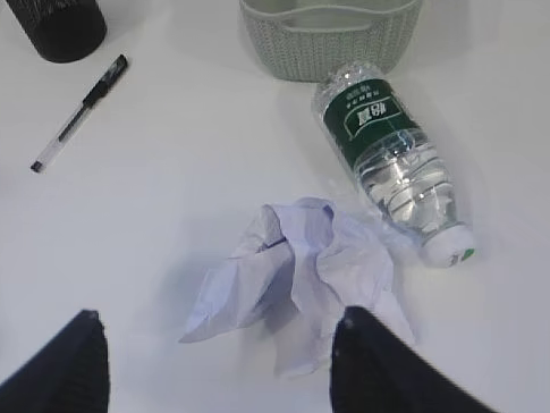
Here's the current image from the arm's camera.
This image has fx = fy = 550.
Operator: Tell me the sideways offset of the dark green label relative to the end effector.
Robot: Close to 11.9 cm right.
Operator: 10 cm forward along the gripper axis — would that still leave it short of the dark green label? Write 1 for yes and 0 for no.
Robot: 1
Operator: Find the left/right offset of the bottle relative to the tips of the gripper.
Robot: It comes to 13.0 cm right.
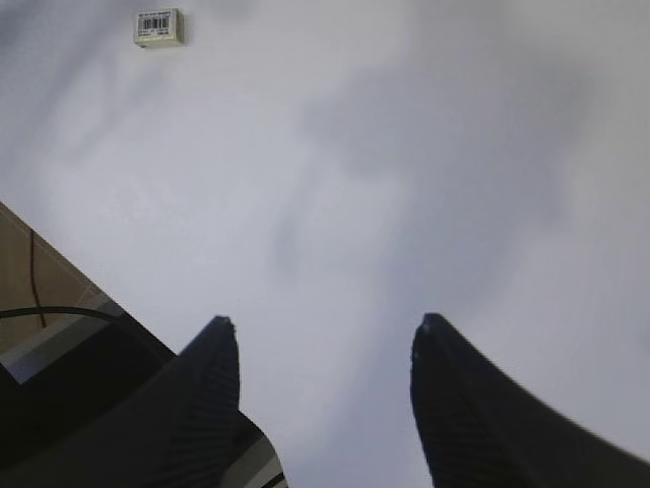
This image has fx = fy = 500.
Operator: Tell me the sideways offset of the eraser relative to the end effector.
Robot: Close to 10.7 cm left.
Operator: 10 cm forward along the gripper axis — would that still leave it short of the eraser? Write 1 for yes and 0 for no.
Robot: 1
